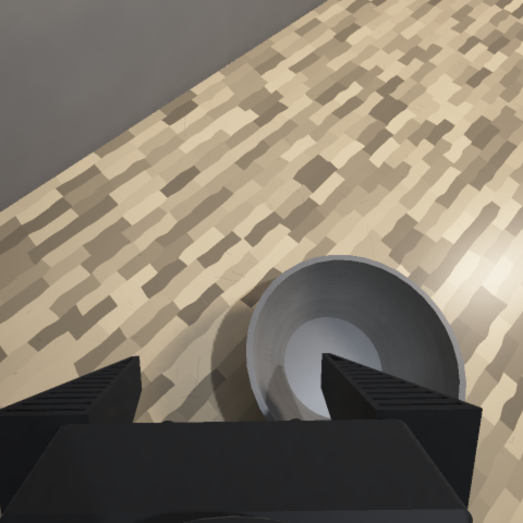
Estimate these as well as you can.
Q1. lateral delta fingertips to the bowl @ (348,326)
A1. right by 0.066 m

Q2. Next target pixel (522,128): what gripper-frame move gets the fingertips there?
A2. right by 0.225 m / up by 0.121 m / forward by 0.152 m

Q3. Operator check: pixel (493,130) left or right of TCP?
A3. right

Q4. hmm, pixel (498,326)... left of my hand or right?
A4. right

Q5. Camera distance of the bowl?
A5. approx. 0.208 m

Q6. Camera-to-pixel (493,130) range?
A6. approx. 0.282 m

